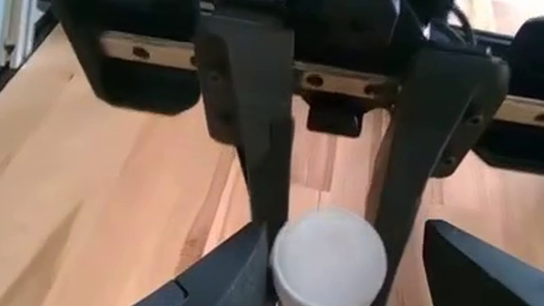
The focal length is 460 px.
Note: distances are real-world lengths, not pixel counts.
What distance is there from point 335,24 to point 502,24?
0.508m

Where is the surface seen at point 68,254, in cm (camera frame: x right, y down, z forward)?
(-14.8, 7.4, 34.3)

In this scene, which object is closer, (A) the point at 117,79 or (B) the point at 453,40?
(B) the point at 453,40

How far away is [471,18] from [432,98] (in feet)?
1.616

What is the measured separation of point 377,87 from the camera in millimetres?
148

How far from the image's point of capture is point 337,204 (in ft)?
1.247

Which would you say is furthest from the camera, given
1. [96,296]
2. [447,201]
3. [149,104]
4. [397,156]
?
[447,201]

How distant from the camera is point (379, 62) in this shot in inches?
5.63

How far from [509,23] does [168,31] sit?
0.539 meters

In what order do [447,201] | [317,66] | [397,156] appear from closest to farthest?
[397,156], [317,66], [447,201]

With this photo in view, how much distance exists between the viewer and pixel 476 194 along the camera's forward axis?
393 mm

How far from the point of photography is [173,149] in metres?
0.408

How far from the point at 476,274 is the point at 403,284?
280 mm

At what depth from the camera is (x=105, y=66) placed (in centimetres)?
16.0

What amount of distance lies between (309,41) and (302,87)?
0.018 m

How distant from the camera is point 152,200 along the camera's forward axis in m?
0.375

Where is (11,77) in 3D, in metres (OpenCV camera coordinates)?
(-0.247, -0.071, 0.455)

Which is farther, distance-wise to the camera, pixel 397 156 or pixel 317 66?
pixel 317 66

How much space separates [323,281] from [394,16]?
81 millimetres

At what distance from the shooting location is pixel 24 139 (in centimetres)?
40.7

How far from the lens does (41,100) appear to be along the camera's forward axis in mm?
438

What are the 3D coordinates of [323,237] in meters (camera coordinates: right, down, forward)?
(0.012, 0.019, 0.101)

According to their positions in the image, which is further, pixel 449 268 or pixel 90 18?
pixel 90 18
